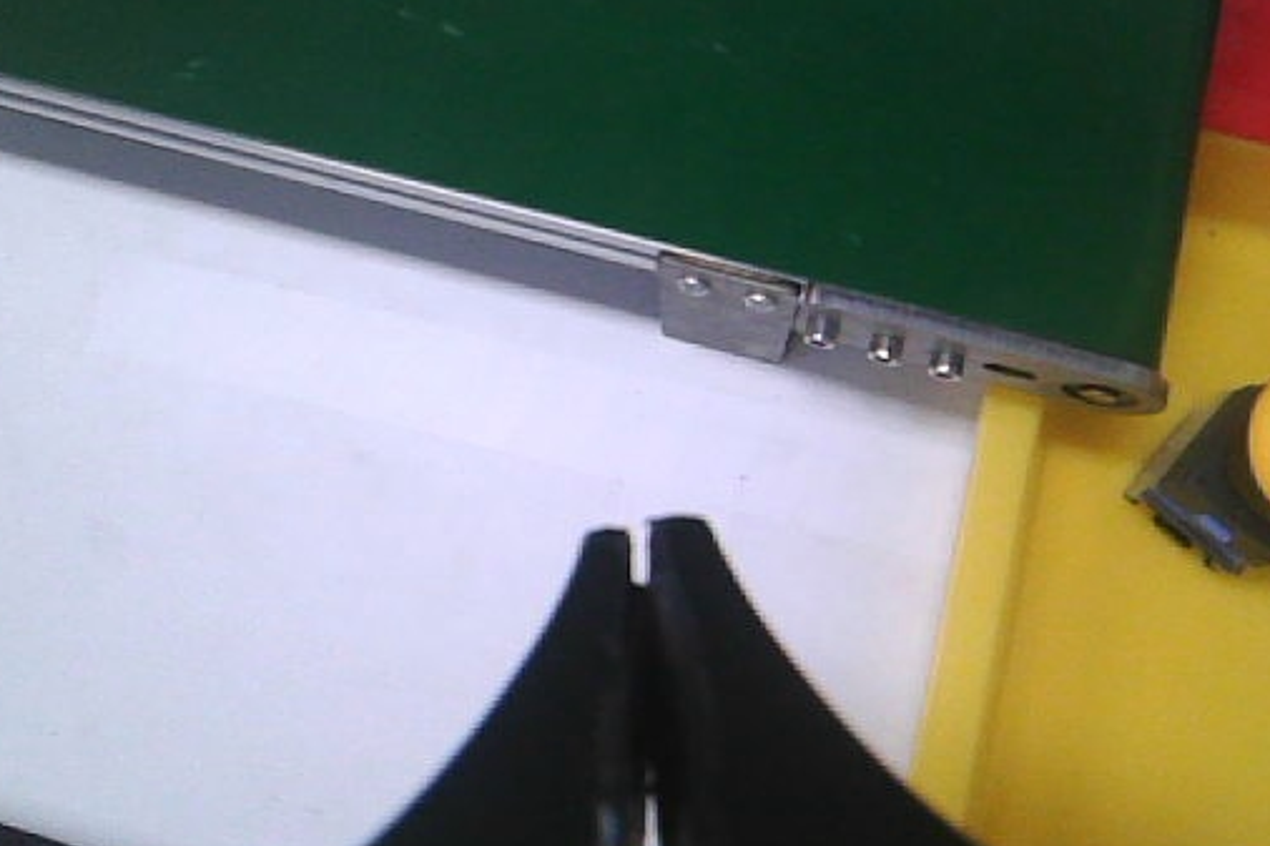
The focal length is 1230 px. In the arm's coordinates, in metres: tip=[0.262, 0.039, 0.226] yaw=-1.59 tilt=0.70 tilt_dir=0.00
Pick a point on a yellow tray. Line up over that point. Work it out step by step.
Yellow tray: at (1165, 734)
Going straight down, the gripper lands at: (680, 686)
Gap right in the image: about 0.118 m
Gap up in the image: about -0.013 m
Image right, in the arm's axes = (cos(yaw), sin(yaw)) = (cos(-1.59), sin(-1.59)) = (-0.019, -1.000)
Image up, in the arm's axes = (-sin(yaw), cos(yaw)) = (1.000, -0.019)
Move = gap right * image right + gap up * image up = 0.118 * (-0.019, -1.000) + (-0.013) * (1.000, -0.019) = (-0.015, -0.118) m
Goal = tip + move = (0.262, 0.039) + (-0.015, -0.118) = (0.247, -0.079) m
Length of the move = sqrt((-0.015)^2 + (-0.118)^2) = 0.119 m
Lined up before the move (within 0.02 m)? 0.119 >= 0.02, so no
